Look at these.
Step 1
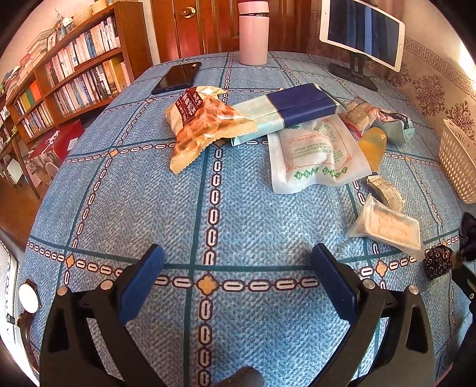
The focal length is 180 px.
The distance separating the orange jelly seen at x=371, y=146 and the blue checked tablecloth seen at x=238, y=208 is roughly 13.7 centimeters.
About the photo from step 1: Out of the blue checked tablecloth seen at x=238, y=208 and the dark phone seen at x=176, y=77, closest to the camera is the blue checked tablecloth.
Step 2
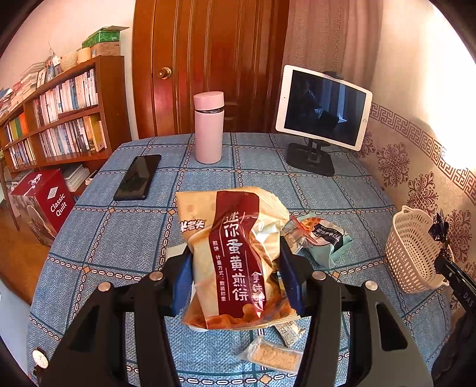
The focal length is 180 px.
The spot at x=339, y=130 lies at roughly 38.3 centimeters from the camera.
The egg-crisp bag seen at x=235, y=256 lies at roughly 9.2 centimeters from the camera.
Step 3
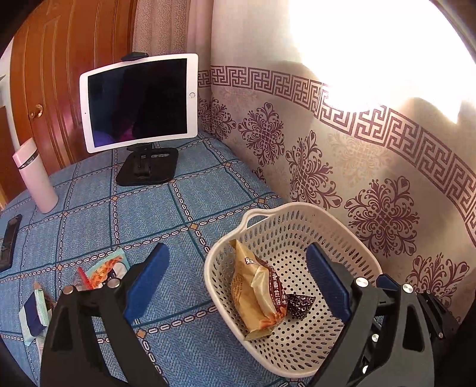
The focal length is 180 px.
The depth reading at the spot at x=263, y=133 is 38.5 centimeters.
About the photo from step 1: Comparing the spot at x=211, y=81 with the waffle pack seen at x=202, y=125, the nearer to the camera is the waffle pack seen at x=202, y=125.
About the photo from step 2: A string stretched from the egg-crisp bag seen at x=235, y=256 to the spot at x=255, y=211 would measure 2.8 centimeters.
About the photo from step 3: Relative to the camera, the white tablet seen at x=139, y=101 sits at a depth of 26.7 centimeters.
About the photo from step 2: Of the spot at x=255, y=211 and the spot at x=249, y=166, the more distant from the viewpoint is the spot at x=249, y=166.
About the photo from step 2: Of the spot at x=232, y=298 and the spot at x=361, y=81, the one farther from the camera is the spot at x=361, y=81.
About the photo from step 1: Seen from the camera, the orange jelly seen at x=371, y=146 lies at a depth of 13.2 centimeters.
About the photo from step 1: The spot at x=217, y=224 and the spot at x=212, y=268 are 3.1 centimeters apart.
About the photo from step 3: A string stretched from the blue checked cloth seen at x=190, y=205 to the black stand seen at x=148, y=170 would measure 12.9 centimeters.
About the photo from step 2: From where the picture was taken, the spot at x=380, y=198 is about 37.3 centimeters away.
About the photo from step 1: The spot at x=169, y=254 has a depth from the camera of 11.2 centimeters.
